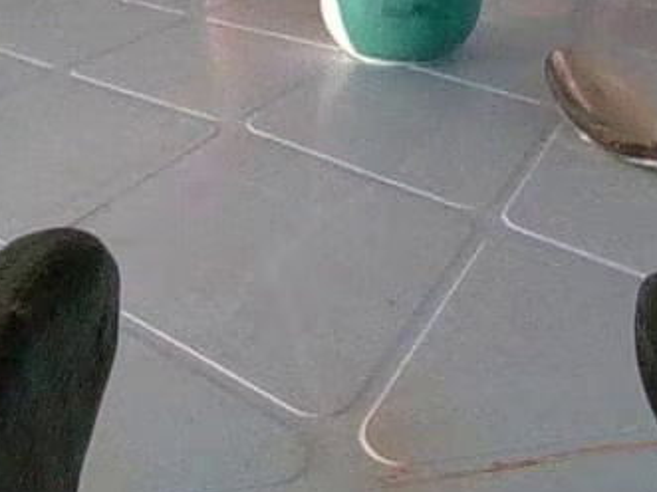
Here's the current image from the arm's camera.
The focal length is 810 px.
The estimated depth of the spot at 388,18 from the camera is 366 mm.
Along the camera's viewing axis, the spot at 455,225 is 257 mm out.
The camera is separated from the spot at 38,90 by 350 mm.
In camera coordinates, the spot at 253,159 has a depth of 292 mm.
